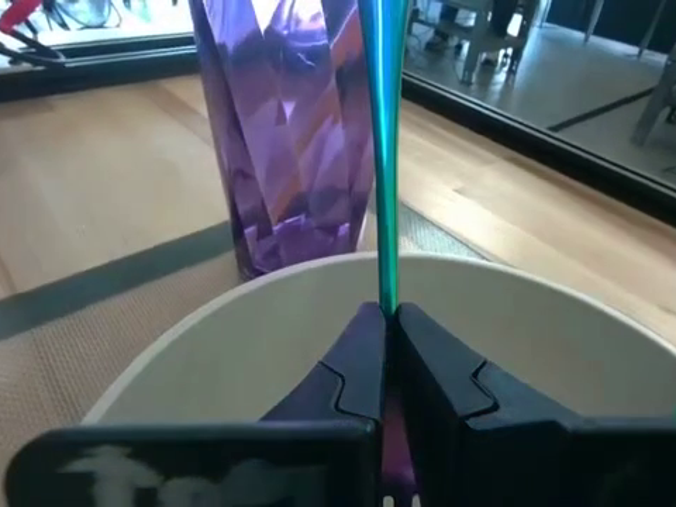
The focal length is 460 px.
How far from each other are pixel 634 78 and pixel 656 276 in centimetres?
416.6

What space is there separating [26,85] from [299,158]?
1.073ft

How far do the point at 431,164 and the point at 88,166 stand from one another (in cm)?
23.8

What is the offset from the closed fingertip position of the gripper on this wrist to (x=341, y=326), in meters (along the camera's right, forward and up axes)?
(-0.013, 0.020, -0.003)

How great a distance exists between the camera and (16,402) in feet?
0.557

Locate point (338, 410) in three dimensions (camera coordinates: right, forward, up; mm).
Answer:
(0, 60, -21)

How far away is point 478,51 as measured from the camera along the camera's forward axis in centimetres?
297.8

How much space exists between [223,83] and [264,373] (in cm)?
9.7

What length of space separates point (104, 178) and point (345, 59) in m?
0.208

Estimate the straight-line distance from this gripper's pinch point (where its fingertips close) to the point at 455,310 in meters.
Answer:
0.033

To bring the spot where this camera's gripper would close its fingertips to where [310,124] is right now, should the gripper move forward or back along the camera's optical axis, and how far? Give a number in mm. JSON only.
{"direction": "forward", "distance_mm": 51}

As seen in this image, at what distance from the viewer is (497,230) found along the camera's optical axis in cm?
28.1

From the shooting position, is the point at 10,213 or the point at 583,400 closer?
the point at 583,400

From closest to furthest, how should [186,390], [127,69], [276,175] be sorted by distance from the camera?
[186,390] → [276,175] → [127,69]

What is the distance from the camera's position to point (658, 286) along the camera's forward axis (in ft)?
0.818

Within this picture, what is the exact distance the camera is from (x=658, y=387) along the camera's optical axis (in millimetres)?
111

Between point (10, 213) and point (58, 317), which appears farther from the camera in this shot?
point (10, 213)

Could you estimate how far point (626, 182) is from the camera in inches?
12.39

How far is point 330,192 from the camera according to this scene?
7.28 inches

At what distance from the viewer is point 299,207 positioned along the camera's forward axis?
18.5 cm

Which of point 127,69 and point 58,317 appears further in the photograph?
point 127,69

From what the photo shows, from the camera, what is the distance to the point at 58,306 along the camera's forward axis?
207 millimetres

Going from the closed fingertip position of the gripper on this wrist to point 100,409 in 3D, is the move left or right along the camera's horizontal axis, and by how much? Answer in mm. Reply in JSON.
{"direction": "left", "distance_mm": 60}

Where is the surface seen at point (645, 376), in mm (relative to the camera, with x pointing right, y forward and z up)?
(80, 114, -32)

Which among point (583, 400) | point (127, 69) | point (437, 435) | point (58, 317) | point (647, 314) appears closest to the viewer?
point (437, 435)

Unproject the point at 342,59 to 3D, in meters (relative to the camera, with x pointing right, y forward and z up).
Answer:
(0.002, 0.148, 0.063)

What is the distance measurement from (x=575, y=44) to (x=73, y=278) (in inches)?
197.54
